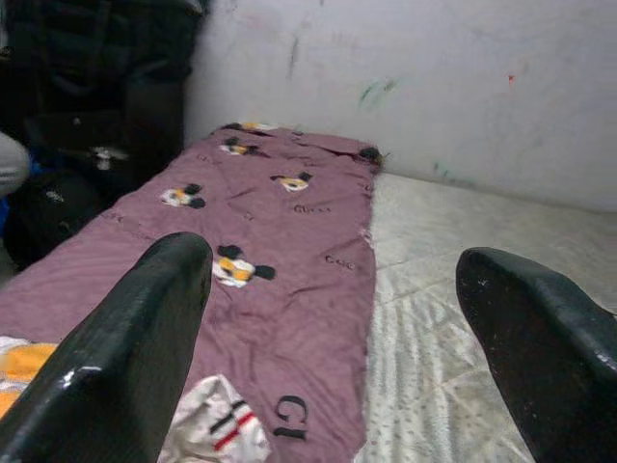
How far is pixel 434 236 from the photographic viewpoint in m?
1.044

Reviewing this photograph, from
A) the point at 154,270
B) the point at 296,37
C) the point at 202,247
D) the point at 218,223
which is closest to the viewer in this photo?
the point at 154,270

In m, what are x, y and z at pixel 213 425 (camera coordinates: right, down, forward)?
(-0.101, 0.203, 0.409)

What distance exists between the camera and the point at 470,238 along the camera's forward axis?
1.065 m

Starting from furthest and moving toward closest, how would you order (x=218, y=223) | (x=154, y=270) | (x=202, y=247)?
1. (x=218, y=223)
2. (x=202, y=247)
3. (x=154, y=270)

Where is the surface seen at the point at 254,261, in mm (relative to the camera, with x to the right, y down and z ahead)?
(-110, 61, 787)

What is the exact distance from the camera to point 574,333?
6.4cm

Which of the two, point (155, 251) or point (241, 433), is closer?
point (155, 251)

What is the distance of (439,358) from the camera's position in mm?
648

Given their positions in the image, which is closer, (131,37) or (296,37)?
(131,37)

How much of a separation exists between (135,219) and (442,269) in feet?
2.296

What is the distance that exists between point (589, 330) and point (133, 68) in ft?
4.025

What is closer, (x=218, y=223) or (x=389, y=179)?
(x=218, y=223)

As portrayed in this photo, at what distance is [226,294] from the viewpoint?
0.689 m

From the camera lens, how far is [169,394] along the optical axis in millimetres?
76

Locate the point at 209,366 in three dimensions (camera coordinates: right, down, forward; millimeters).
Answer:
(-138, 185, 541)

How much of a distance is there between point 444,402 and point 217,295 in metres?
0.398

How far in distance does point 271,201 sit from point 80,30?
2.201ft

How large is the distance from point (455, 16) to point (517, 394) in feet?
4.659

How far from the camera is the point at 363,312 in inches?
27.87

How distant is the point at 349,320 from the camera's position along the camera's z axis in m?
0.665

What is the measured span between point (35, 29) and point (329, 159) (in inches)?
34.89

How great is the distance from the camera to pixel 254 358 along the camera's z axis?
0.566 m
